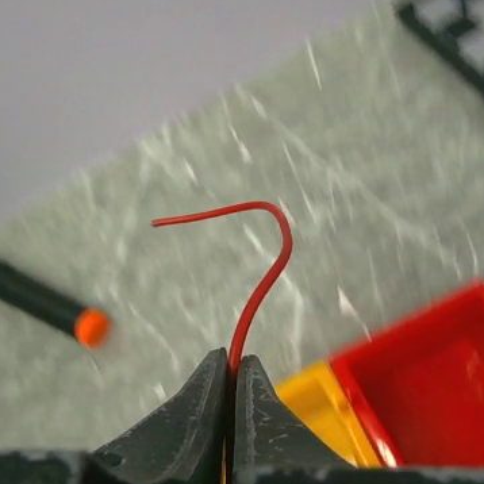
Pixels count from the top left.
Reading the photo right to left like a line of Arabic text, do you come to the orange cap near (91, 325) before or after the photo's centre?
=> after
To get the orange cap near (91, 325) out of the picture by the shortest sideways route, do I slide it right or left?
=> left
